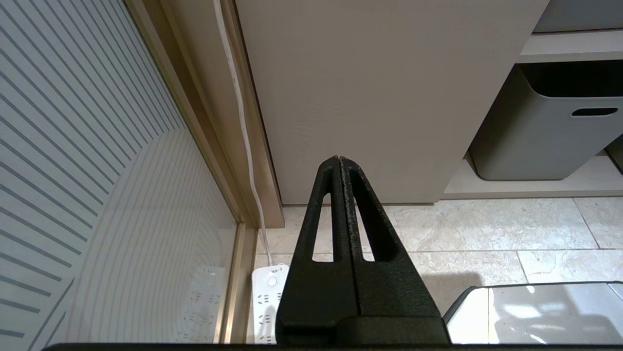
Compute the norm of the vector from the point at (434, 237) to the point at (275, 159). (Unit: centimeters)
44
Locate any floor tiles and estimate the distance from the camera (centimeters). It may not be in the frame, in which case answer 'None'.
(487, 229), 81 cm
